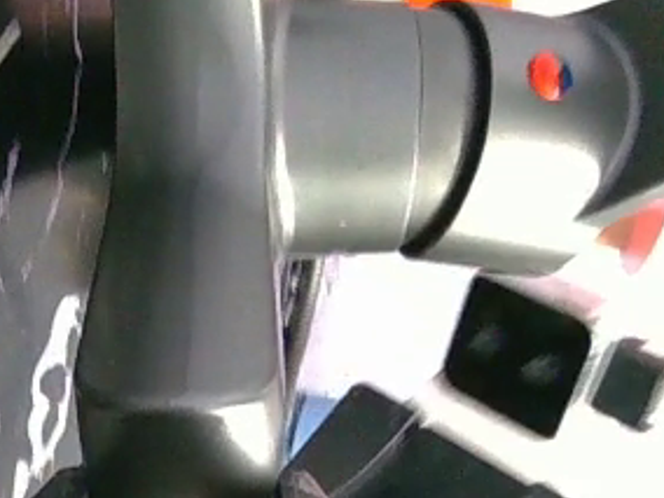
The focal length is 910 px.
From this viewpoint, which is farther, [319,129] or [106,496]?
[319,129]

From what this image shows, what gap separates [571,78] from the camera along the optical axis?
0.189m

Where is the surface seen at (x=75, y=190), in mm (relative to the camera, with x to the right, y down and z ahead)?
(-59, -14, 209)

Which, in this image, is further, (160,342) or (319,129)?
(319,129)

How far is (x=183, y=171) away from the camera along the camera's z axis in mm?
143

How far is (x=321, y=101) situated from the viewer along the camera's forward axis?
0.577 ft

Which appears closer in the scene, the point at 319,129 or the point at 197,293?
the point at 197,293

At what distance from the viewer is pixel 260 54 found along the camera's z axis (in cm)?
15.0

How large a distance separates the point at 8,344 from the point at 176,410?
0.081m

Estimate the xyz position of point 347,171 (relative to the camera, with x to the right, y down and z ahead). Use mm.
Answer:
(2, -14, 179)

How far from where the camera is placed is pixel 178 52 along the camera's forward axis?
0.471 feet

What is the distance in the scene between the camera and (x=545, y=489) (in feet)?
0.775

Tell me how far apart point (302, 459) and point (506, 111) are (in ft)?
0.356

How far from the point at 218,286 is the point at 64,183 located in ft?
0.278

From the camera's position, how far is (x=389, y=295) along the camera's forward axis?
877mm

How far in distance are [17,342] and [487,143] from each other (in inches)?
4.12

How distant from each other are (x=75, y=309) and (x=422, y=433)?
10.0 cm

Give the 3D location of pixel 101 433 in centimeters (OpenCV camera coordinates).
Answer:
(-3.2, 2.6, 12.3)

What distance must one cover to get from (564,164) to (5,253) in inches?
4.42

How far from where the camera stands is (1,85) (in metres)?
0.169

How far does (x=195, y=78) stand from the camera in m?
0.144
